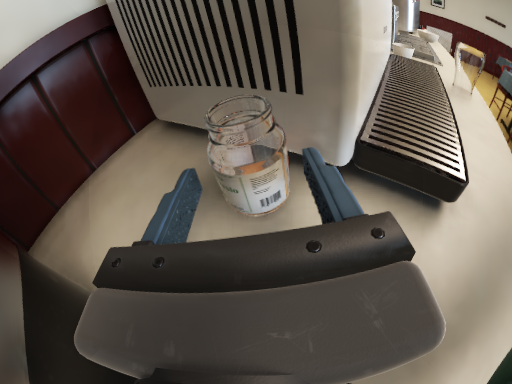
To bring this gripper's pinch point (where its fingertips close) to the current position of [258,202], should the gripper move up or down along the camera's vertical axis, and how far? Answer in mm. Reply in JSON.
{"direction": "down", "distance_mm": 24}

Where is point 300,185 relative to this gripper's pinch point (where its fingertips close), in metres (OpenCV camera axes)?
(0.046, 0.010, 0.041)

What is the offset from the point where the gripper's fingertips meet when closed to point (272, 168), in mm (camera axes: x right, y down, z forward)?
(16, 0, -10)

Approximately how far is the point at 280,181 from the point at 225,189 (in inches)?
1.65

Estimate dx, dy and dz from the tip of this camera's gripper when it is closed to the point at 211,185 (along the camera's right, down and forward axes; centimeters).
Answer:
(-4.1, 0.9, 6.2)

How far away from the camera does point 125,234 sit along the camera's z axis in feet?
0.630

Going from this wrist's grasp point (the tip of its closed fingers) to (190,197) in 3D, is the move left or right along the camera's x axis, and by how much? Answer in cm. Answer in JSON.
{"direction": "left", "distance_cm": 3.7}

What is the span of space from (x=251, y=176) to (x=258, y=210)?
0.039m

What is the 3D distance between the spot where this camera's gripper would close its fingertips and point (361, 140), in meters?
0.096

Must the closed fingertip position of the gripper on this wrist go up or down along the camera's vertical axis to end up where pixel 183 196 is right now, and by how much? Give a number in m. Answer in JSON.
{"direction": "down", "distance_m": 0.019}

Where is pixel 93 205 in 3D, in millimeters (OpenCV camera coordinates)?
(-224, 19, 235)

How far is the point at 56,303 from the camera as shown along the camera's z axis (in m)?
0.077

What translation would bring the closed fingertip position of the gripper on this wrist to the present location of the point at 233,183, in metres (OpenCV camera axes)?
(-0.011, 0.010, -0.005)

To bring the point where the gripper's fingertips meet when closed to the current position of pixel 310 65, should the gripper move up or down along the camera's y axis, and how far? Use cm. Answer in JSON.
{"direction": "up", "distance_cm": 6.8}

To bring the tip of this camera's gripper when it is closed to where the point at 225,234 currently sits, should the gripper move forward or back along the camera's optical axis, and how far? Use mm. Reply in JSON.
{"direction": "forward", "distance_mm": 22}

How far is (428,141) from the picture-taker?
0.472 ft

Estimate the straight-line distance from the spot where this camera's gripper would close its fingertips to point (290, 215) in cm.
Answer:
5.4

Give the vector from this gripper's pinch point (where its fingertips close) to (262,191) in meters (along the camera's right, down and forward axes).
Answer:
(0.009, 0.016, 0.001)

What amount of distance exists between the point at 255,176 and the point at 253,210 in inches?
1.49

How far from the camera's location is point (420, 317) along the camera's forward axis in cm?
3.2
